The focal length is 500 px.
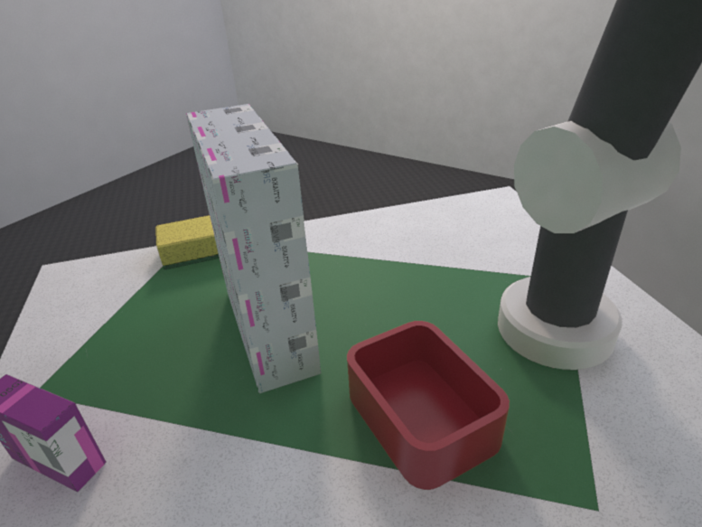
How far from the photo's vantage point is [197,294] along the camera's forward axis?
60.1cm

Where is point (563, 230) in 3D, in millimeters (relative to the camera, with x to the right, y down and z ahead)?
(173, -27, 403)

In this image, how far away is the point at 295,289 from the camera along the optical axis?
1.375 feet

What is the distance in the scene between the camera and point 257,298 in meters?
0.409

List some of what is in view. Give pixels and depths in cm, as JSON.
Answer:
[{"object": "sponge", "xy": [186, 242], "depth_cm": 63.7}, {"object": "box", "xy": [44, 433], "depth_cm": 35.2}, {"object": "tray", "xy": [426, 403], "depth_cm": 44.3}]

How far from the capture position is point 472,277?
60.4 cm

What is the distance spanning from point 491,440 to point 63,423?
0.321 meters

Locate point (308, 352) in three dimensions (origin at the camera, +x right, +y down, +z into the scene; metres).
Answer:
(-0.040, 0.083, 0.461)

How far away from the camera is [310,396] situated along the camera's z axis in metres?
0.460

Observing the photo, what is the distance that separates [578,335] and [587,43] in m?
2.329

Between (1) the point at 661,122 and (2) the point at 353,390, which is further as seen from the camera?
(2) the point at 353,390

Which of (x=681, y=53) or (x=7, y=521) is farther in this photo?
(x=7, y=521)

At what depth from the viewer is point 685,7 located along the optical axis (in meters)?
0.297

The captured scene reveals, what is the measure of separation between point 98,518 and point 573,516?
0.350 metres

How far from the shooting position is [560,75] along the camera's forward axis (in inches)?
96.09

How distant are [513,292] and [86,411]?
0.432 meters

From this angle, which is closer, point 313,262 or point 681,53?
point 681,53

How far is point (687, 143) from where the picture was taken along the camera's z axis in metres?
0.666
